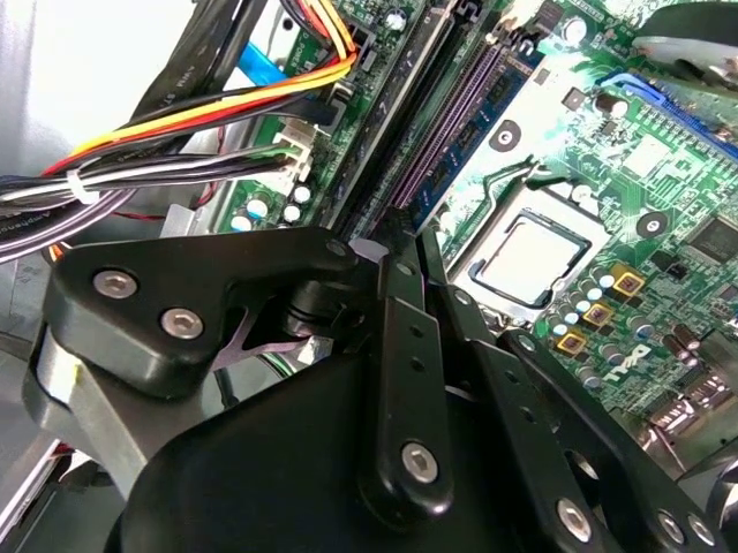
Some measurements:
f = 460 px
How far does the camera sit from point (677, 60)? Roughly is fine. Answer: The depth is 12 centimetres.
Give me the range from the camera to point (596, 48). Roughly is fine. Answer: It's 15 centimetres away.
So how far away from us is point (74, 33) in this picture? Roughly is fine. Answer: 17 centimetres from the camera.
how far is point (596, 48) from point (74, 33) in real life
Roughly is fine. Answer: Best guess: 19 centimetres.
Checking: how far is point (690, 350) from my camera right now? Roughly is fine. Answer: Depth: 21 centimetres.
